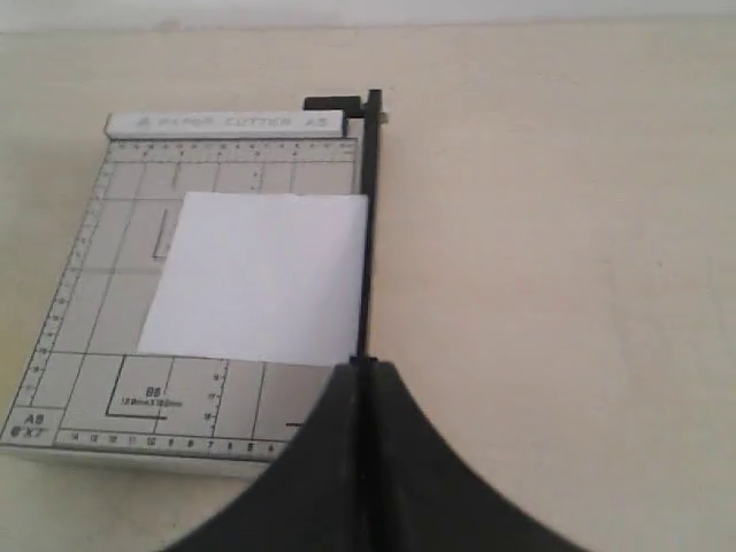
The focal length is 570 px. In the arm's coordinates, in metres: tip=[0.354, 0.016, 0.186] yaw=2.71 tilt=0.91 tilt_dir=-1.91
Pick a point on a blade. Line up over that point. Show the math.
Blade: pixel (369, 217)
Spot straight below the gripper: (397, 519)
Offset right in the picture ≈ -0.012 m
Offset up in the picture ≈ 0.160 m
Picture right, in the arm's axes = (cos(yaw), sin(yaw)) = (cos(2.71), sin(2.71)) = (-0.908, 0.418)
Picture up, in the arm's axes = (-sin(yaw), cos(yaw)) = (-0.418, -0.908)
Move = offset right * picture right + offset up * picture up = -0.012 * (-0.908, 0.418) + 0.160 * (-0.418, -0.908) = (-0.056, -0.150) m
Goal = tip + move = (0.354, 0.016) + (-0.056, -0.150) = (0.298, -0.134) m
Distance to move = sqrt((-0.056)^2 + (-0.150)^2) = 0.160 m
Already lined up (within 0.02 m)? 0.160 >= 0.02, so no
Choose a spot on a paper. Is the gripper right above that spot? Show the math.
Paper: pixel (258, 277)
Spot straight below the gripper: (397, 519)
Offset right in the picture ≈ -0.076 m
Offset up in the picture ≈ 0.122 m
Picture right, in the arm's axes = (cos(yaw), sin(yaw)) = (cos(2.71), sin(2.71)) = (-0.908, 0.418)
Picture up, in the arm's axes = (-sin(yaw), cos(yaw)) = (-0.418, -0.908)
Move = offset right * picture right + offset up * picture up = -0.076 * (-0.908, 0.418) + 0.122 * (-0.418, -0.908) = (0.018, -0.143) m
Goal = tip + move = (0.354, 0.016) + (0.018, -0.143) = (0.372, -0.127) m
Distance to move = sqrt(0.018^2 + (-0.143)^2) = 0.144 m
Lined up (within 0.02 m)? 0.144 >= 0.02, so no
